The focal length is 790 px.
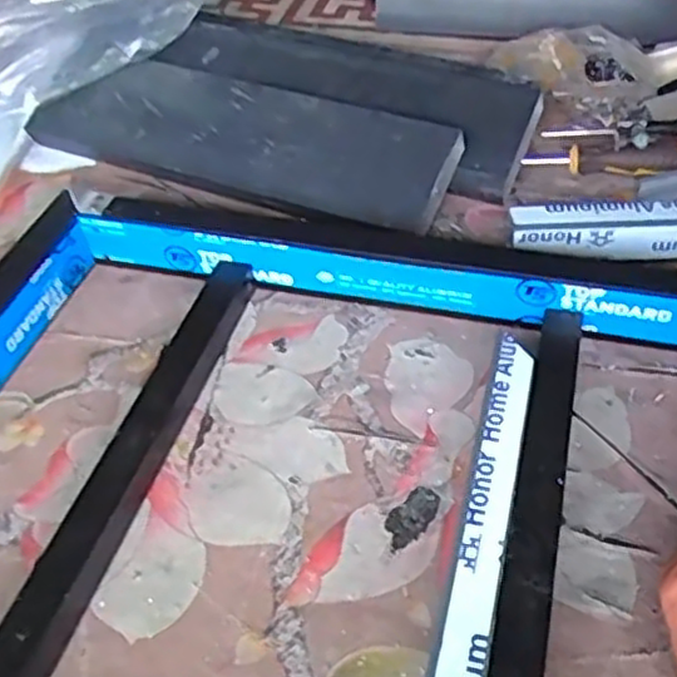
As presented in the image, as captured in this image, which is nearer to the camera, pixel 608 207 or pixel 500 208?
pixel 608 207

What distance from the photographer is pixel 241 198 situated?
62.6 centimetres

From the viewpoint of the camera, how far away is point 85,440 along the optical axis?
0.503 m

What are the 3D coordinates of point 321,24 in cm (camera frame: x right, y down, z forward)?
(-1.8, -34.4, 85.4)

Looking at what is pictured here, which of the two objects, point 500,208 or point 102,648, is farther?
point 500,208

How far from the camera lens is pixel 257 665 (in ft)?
1.311

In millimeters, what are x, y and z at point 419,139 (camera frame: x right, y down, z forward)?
(64, -155, 608)

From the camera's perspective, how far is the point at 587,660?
38.5 centimetres

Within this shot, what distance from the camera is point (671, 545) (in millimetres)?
419

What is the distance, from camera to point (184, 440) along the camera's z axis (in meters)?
0.496

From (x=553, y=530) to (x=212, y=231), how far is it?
30.2 centimetres

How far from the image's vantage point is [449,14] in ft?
2.661

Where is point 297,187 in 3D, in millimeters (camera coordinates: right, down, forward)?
(-31, -119, 619)

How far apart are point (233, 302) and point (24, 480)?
17.1cm

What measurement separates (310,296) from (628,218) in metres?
0.235

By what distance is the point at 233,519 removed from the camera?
0.457 meters

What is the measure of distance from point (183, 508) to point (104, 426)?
0.086 m

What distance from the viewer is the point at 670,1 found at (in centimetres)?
77.3

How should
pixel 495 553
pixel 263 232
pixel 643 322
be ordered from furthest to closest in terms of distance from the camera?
pixel 263 232 > pixel 643 322 > pixel 495 553

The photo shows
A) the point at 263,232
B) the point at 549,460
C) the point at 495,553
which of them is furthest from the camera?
the point at 263,232

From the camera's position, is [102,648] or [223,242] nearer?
[102,648]

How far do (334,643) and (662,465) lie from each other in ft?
0.696

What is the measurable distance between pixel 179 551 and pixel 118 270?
23.9 cm
